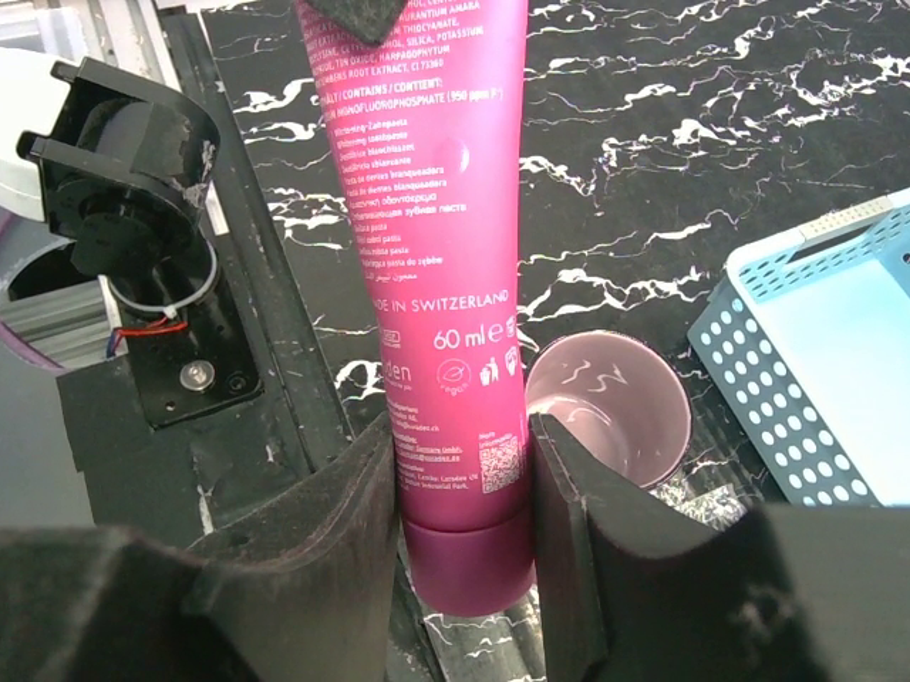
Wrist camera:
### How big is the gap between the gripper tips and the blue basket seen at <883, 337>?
The gap is 43.4 cm.

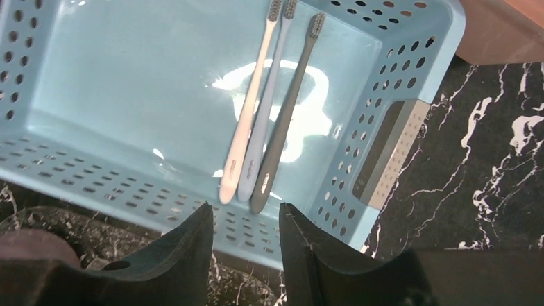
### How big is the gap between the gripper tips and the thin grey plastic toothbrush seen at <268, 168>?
The gap is 13.0 cm.

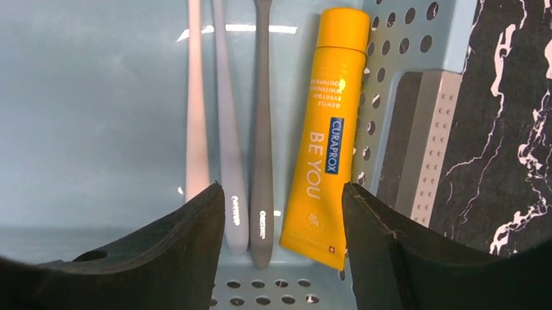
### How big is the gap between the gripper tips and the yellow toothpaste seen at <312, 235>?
The gap is 8.1 cm.

